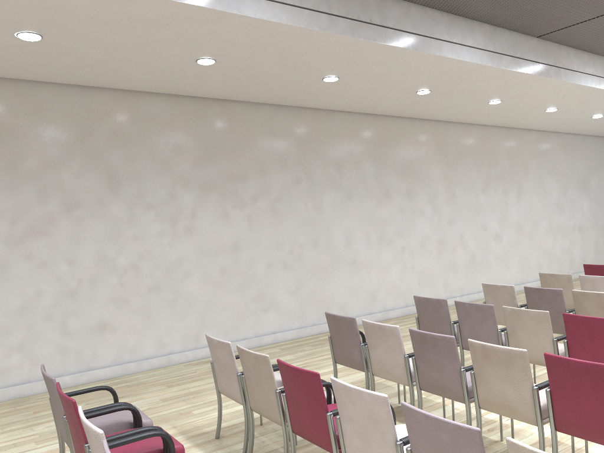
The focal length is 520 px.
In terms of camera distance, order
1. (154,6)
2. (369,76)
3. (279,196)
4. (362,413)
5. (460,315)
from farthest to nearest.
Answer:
(279,196) > (369,76) > (460,315) > (154,6) > (362,413)

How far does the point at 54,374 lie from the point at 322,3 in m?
4.95

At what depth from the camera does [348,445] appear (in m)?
2.96

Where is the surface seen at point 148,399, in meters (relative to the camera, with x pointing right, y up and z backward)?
(-1.60, -1.79, -5.44)

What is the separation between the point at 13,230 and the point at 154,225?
1582 mm

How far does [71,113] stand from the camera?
6138mm

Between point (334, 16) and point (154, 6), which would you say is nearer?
point (154, 6)

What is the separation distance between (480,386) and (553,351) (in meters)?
1.26

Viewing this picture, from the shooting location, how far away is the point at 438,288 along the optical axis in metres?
9.79

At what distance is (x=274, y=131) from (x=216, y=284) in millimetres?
2403

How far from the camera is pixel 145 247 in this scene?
6617 millimetres

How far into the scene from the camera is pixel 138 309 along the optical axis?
6.55 meters

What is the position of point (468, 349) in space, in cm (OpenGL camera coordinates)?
(167, -123, -527)

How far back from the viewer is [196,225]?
276 inches

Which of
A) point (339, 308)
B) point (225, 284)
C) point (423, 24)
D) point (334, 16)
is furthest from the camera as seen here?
point (339, 308)

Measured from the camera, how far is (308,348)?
7.20 m

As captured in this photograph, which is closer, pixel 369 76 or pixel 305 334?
pixel 369 76

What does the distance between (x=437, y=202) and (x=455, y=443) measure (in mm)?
7926

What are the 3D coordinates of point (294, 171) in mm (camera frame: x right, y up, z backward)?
(-121, 845, -7946)

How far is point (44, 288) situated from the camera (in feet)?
19.5

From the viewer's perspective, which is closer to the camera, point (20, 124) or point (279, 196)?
point (20, 124)

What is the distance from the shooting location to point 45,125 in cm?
598

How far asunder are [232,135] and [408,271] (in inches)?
160
